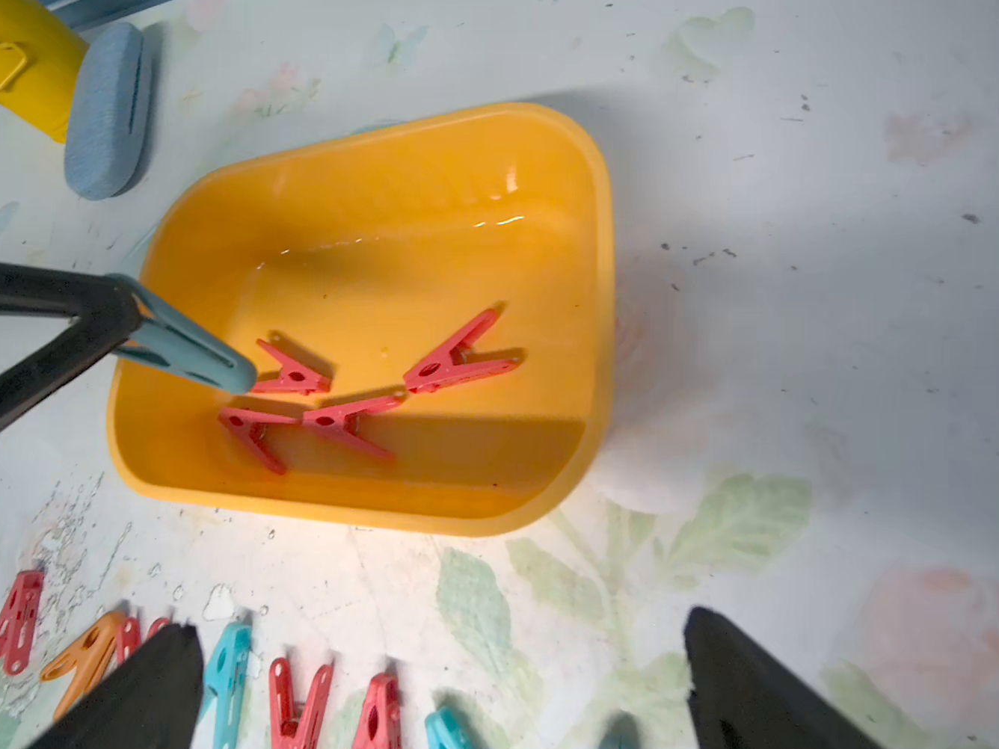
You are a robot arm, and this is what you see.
Q1. Robot, how far are your fingertips from the clothespin located at (x=10, y=641)?
A1. Approximately 36.9 centimeters.

